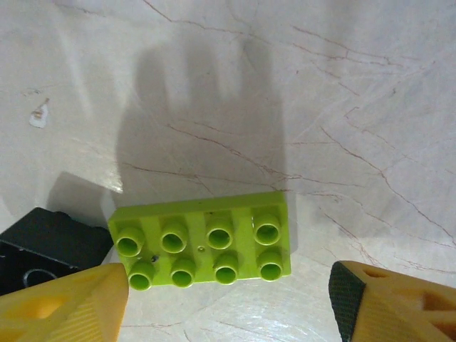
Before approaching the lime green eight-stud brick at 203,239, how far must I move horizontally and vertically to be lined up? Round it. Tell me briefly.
Adjust 1 centimetre left and 1 centimetre up.
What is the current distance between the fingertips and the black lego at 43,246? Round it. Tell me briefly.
I'd put it at 6 centimetres.
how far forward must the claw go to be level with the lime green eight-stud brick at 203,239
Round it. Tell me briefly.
Still 1 centimetre.
